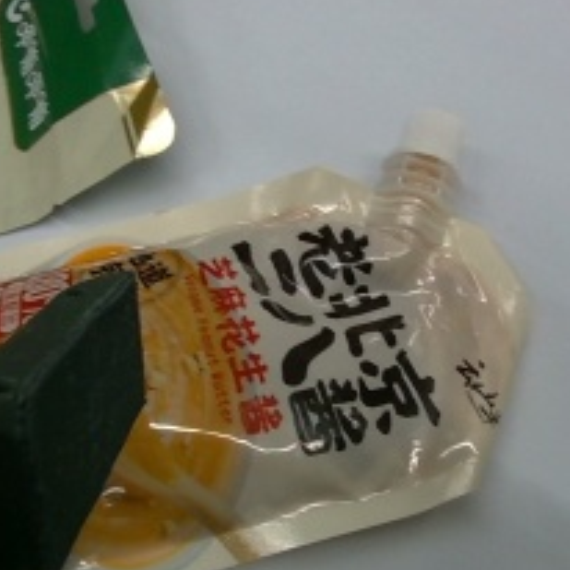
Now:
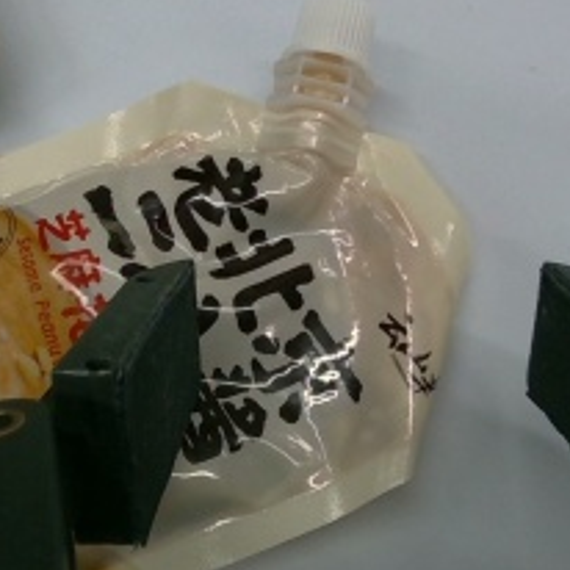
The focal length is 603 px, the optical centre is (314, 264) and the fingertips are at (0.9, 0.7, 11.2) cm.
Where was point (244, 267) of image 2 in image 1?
[351, 311]
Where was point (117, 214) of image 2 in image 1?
[255, 263]
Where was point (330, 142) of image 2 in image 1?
[424, 223]
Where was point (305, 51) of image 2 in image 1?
[409, 152]
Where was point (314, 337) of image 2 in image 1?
[404, 371]
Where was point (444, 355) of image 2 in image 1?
[507, 398]
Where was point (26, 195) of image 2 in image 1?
[182, 242]
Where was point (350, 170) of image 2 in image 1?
[438, 246]
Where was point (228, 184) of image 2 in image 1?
[341, 248]
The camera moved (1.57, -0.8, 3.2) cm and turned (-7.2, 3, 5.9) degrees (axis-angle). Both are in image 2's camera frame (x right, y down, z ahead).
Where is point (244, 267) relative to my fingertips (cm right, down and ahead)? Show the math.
Same point in image 1: (351, 311)
Lens distortion: small
Without the rotation = (351, 311) rotated by (7.2, -3, -5.9) degrees = (320, 233)
Shift in x = 320 − 244 = 76 px
Pixels from centre = 320 − 314 = 6 px
Depth = (focal length × move right − pixels from centre × move ahead) / shift = (603 × 1.57 − 6 × 3.2) / 76 = (946.71 − 19.2) / 76 = 927.51 / 76 = 12.2 cm
Right of the camera = (x − centre x) × depth / focal length = (244 − 314) × 12.2 / 603 = -1.4 cm
Down from the camera = (y − centre y) × depth / focal length = (267 − 264) × 12.2 / 603 = 0.1 cm
Offset = (right, down, depth) − fingertips = (-1.4, 0.1, 12.2) − (0.9, 0.7, 11.2) = (-2.3, -0.6, 1.0) cm
Between the fingers? maybe
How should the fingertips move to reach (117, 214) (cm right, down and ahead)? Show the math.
Same point in image 1: (255, 263)
Lens distortion: small
Without the rotation = (255, 263) rotated by (7.2, -3, -5.9) degrees = (219, 194)
Shift in x = 219 − 117 = 102 px
Pixels from centre = 219 − 314 = -95 px
Depth = (focal length × move right − pixels from centre × move ahead) / shift = (603 × 1.57 − (-95) × 3.2) / 102 = (946.71 − (-304)) / 102 = 1250.71 / 102 = 12.3 cm
Right of the camera = (x − centre x) × depth / focal length = (117 − 314) × 12.3 / 603 = -4.0 cm
Down from the camera = (y − centre y) × depth / focal length = (214 − 264) × 12.3 / 603 = -1.0 cm
Offset = (right, down, depth) − fingertips = (-4.0, -1.0, 12.3) − (0.9, 0.7, 11.2) = (-4.9, -1.7, 1.1) cm
Between the fingers? no
